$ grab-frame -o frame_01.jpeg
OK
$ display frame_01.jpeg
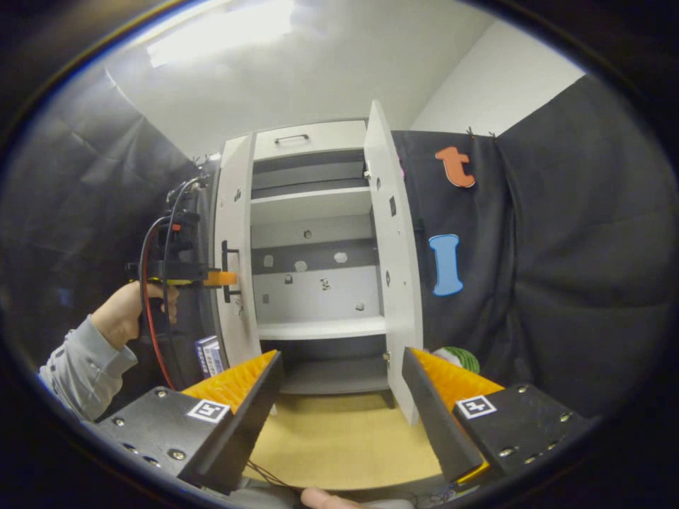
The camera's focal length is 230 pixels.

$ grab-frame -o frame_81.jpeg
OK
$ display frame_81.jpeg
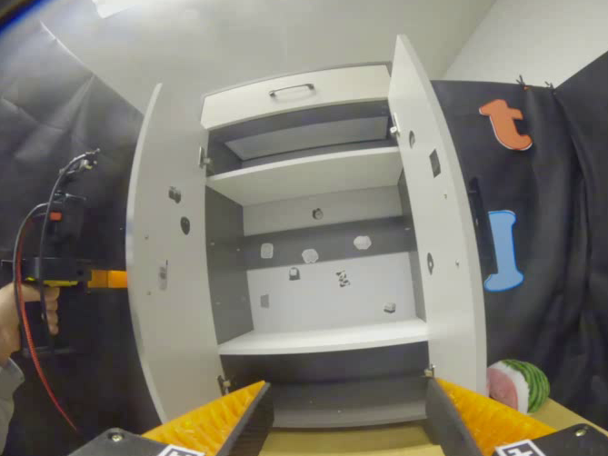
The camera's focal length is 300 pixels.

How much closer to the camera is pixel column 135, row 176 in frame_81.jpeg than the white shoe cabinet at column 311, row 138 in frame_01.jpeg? 17.4 centimetres
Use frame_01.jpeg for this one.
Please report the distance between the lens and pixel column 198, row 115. Approx. 131.5 centimetres
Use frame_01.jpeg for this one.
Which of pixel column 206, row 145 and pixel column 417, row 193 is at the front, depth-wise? Pixel column 417, row 193
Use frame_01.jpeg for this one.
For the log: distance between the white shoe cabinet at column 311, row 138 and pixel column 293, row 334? Approx. 64.9 centimetres
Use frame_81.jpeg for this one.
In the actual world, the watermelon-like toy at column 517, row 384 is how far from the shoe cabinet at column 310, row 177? Approx. 81.1 centimetres
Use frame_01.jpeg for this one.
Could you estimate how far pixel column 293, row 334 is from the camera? Approx. 56.8 centimetres
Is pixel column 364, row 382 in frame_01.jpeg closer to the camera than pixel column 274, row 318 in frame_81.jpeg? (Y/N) Y
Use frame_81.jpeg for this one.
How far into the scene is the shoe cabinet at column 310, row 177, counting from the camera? Approx. 68.0 centimetres
